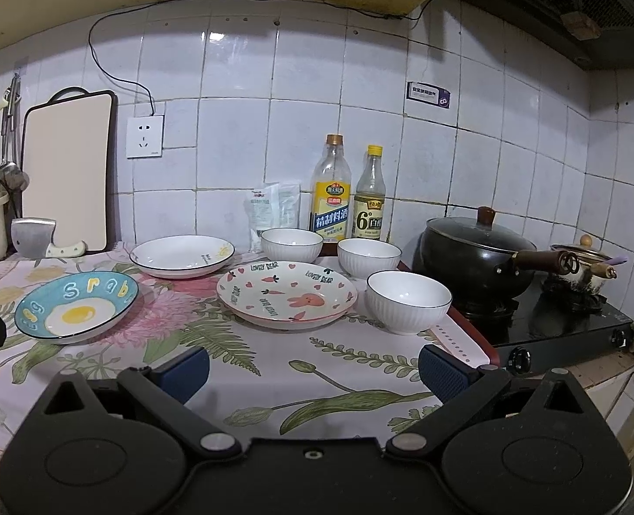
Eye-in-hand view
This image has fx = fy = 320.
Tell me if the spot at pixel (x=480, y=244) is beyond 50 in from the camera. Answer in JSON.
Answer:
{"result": false}
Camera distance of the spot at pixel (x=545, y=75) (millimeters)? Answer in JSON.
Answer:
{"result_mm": 719}
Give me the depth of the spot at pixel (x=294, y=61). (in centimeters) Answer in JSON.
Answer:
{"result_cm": 62.6}
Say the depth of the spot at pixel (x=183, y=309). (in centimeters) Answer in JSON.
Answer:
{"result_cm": 44.3}
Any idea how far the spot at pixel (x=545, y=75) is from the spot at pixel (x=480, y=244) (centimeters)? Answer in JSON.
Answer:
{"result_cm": 72.7}
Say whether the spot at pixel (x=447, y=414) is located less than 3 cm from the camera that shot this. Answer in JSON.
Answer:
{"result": false}
